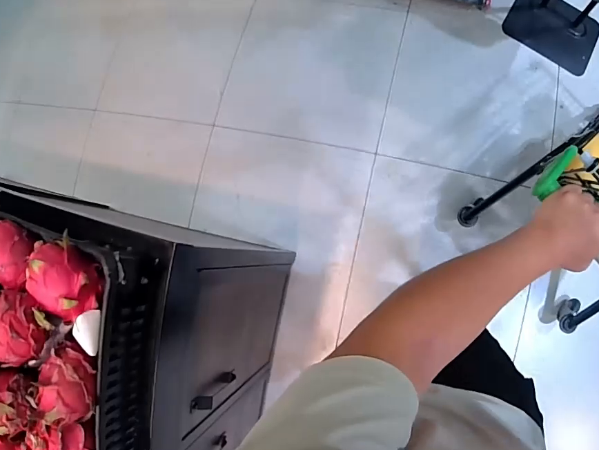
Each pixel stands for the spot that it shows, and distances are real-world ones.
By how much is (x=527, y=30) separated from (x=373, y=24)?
22.00 inches

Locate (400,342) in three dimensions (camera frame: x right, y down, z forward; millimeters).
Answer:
(75, 90, 308)

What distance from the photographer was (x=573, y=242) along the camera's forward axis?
39.5 cm

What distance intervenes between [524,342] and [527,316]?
84 mm

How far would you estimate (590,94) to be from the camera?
1.140 metres

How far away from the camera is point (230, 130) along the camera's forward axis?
139.1 centimetres

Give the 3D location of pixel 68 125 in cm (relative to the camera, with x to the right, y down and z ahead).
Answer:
(-98.1, -40.0, 155.4)

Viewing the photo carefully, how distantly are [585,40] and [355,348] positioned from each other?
144.2 centimetres

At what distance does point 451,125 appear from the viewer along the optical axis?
4.137ft

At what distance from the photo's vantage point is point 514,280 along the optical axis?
368 mm

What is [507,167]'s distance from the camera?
3.961 feet

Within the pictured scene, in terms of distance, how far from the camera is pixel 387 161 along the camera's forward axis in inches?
51.03

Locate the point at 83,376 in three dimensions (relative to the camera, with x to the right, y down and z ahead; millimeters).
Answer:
(-284, 186, 468)

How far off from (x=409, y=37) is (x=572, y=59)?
1.913ft

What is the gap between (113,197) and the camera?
1.425 meters

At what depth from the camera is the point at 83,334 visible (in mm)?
467

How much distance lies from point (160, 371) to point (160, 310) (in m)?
0.111
